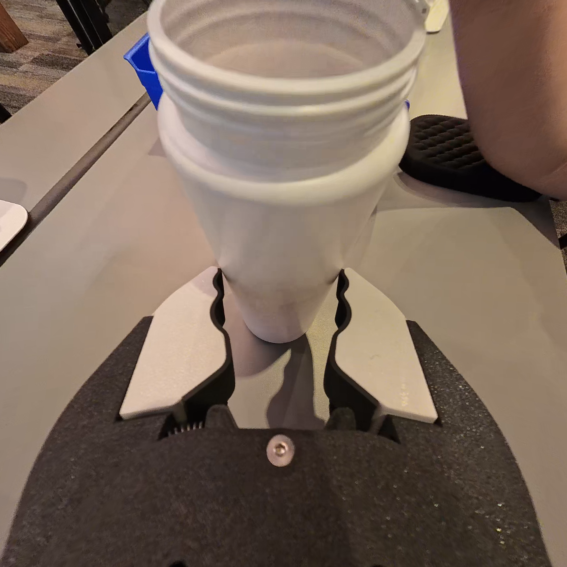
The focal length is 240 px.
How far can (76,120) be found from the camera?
0.356 metres

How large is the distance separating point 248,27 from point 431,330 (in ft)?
0.822

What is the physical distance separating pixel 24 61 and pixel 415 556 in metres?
3.154

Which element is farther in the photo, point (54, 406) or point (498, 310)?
point (498, 310)

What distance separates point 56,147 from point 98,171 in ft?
0.283

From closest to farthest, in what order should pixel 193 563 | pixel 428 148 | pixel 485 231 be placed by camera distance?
pixel 193 563 < pixel 485 231 < pixel 428 148

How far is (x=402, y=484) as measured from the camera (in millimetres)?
45

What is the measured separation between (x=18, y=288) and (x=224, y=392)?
0.302 m

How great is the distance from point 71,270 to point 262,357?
0.222 meters

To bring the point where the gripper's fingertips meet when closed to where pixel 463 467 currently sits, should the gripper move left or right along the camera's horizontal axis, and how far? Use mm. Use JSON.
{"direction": "right", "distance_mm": 39}

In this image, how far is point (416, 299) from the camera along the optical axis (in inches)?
9.51

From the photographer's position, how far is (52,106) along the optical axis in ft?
1.214

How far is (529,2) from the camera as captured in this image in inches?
6.39

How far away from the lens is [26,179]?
304mm

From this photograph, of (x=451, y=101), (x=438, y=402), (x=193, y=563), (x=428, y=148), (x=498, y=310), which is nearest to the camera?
(x=193, y=563)

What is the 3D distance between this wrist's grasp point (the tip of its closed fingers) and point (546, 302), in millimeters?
286

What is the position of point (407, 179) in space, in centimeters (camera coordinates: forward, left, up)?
(31.3, -16.4, 13.6)

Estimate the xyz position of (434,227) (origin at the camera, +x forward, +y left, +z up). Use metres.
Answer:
(0.281, -0.179, 0.066)

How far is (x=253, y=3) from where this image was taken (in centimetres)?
6.6

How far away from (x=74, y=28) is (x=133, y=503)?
85.16 inches

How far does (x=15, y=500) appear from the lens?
17.0cm

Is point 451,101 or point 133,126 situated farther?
point 451,101

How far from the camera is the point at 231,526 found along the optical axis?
40 millimetres

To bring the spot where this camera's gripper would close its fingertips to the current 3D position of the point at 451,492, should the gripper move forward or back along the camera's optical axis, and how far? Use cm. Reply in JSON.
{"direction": "back", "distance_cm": 10.0}

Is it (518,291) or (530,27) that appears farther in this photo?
(518,291)

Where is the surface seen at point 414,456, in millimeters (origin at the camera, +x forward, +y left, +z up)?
(49, -27, -36)

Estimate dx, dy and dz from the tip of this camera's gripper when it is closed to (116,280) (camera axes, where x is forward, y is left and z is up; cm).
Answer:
(10.1, 17.1, -0.5)
